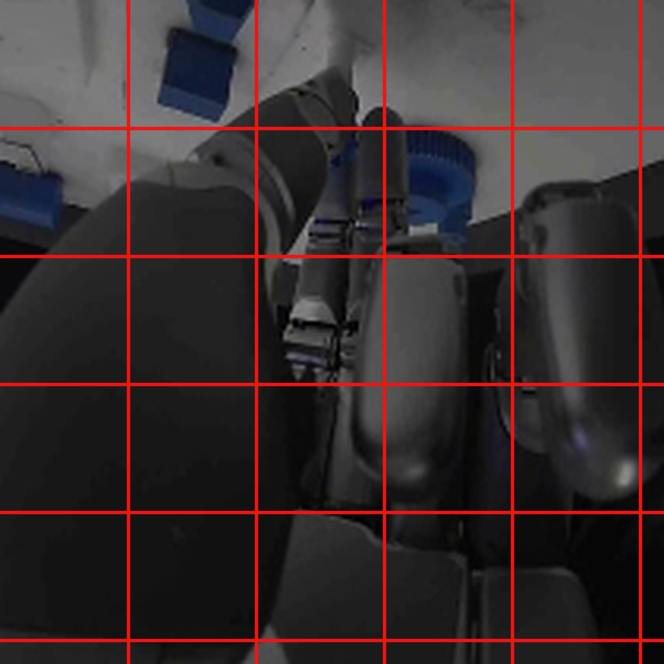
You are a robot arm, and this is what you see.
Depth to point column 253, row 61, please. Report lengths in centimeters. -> 13.3
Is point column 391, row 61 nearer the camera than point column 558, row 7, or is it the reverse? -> point column 558, row 7
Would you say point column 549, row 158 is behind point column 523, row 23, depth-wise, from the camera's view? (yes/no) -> Yes
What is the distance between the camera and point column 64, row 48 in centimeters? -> 12.6
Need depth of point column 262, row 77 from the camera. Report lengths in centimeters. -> 14.3
